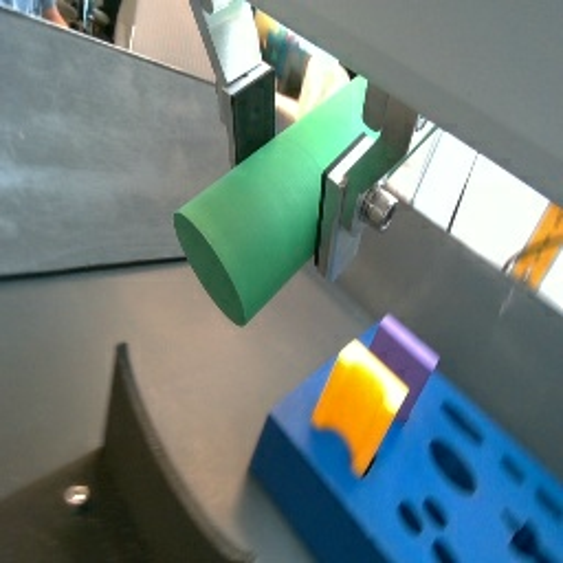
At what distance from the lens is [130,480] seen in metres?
0.207

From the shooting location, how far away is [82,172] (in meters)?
0.367

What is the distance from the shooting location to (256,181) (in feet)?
0.392

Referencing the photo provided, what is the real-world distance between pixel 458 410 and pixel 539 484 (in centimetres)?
8.2

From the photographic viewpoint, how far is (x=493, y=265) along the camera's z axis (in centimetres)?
46.8

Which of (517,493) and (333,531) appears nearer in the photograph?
(333,531)

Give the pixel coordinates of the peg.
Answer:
(265,210)

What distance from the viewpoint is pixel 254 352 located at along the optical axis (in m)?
0.382

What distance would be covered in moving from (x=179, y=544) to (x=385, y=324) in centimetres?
21.2

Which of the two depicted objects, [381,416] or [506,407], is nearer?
[381,416]

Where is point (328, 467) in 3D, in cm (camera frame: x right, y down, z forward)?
(3.8, 9.9, 24.1)

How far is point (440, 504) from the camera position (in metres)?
0.258

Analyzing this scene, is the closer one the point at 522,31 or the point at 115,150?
the point at 522,31

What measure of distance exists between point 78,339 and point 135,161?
0.625ft

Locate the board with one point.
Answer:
[451,484]

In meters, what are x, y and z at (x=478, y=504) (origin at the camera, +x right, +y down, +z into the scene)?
(0.164, 0.136, 0.274)

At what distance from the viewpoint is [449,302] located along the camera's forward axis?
19.38 inches

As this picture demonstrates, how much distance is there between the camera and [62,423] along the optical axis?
24.2 centimetres

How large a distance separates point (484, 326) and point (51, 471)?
500 millimetres
